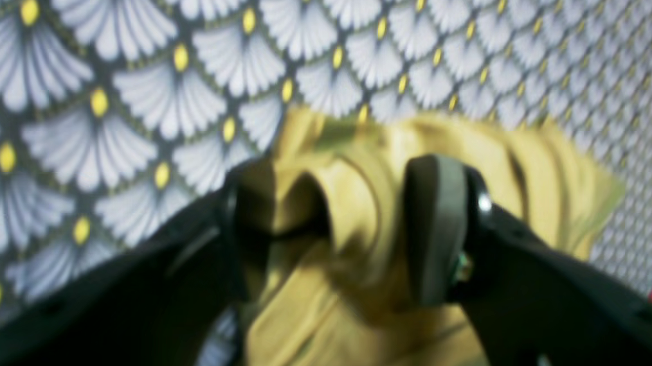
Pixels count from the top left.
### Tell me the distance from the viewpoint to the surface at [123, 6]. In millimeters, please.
109 mm

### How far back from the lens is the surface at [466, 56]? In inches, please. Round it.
7 in

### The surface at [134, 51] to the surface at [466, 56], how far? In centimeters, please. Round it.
16 cm

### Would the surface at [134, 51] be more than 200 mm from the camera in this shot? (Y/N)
N

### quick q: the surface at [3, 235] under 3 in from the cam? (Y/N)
N

